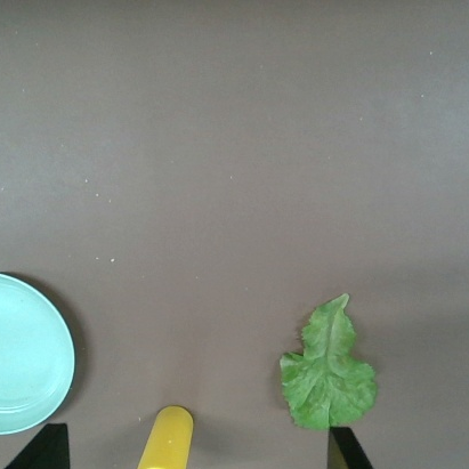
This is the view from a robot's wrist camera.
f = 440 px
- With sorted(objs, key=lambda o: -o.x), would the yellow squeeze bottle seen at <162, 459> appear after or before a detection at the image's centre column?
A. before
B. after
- B
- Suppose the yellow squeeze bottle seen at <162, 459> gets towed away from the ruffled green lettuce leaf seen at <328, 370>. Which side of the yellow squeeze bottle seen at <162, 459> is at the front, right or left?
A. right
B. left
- B
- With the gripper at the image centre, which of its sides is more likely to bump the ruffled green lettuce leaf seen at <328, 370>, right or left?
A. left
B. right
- B
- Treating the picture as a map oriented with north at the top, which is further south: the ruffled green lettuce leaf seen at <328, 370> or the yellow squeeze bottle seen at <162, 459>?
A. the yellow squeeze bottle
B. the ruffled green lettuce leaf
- A
